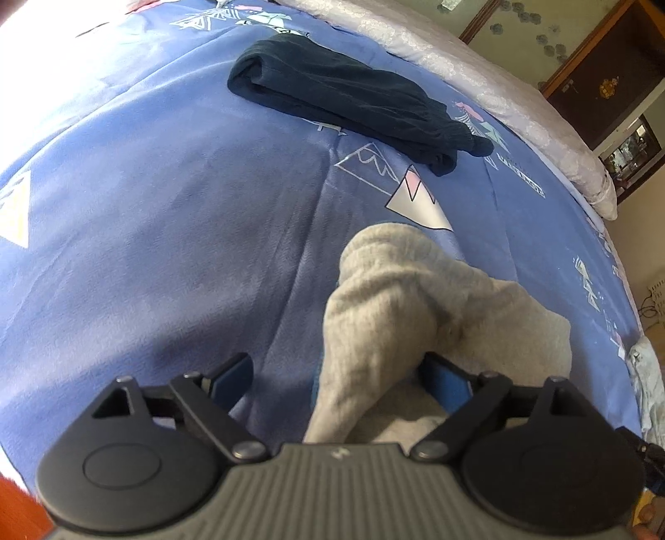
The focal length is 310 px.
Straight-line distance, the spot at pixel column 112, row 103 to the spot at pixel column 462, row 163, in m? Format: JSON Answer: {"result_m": 0.457}
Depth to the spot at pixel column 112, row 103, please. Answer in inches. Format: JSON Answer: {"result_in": 7.7}
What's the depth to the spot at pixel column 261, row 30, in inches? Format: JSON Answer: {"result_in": 15.3}
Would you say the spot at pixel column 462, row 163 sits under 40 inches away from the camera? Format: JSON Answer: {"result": true}
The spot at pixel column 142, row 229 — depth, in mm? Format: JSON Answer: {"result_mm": 162}
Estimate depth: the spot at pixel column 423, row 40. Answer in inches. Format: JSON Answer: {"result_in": 24.6}
